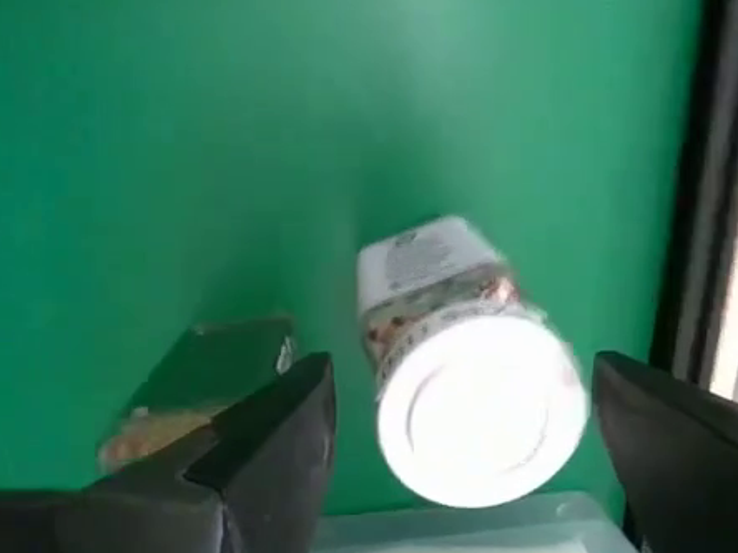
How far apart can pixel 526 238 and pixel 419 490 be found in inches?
4.94

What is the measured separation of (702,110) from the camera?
0.191 m

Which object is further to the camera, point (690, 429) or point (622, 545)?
point (622, 545)

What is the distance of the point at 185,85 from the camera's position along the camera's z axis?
189 mm

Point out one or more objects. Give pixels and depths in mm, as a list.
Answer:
- white-capped jar (472, 382): 103 mm

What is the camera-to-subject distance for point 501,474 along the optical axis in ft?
0.351

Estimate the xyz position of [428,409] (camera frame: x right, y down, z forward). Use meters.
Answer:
(0.012, 0.026, 0.103)

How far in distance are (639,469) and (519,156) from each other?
137 mm

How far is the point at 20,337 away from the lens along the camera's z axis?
0.698 ft

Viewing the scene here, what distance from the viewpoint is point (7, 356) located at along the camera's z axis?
8.44 inches

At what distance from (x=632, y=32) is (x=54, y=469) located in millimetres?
280

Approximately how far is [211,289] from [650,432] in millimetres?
165

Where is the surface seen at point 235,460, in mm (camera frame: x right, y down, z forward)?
(-16, 22, 66)

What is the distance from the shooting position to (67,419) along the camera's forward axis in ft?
0.730

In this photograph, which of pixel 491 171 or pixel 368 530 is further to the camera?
pixel 368 530

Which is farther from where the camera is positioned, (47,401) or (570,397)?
(47,401)

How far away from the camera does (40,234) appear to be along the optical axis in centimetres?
20.2

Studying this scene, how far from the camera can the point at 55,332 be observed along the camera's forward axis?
0.212m
